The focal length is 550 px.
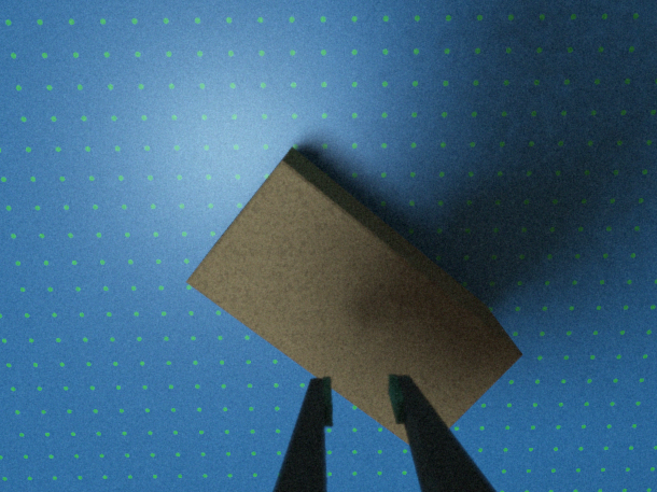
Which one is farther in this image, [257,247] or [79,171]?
[79,171]

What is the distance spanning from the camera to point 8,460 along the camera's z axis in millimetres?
247

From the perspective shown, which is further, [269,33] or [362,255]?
[269,33]

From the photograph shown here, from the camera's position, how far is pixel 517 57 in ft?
0.66

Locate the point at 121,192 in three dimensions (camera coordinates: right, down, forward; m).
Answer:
(-0.081, -0.021, 0.214)

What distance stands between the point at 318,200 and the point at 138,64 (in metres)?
0.09

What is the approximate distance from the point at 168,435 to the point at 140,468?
0.02 meters

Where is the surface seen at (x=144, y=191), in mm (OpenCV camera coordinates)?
(-72, -21, 214)

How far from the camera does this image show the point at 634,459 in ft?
0.81

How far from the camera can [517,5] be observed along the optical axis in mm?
196

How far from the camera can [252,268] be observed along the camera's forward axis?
174 mm

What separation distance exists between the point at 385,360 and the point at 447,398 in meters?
0.03

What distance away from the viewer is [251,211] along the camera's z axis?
0.554 feet

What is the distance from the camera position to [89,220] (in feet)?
0.71

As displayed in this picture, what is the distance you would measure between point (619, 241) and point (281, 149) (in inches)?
5.53

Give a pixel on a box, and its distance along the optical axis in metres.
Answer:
(352, 297), 0.177 metres

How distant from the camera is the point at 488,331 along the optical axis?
0.18 meters
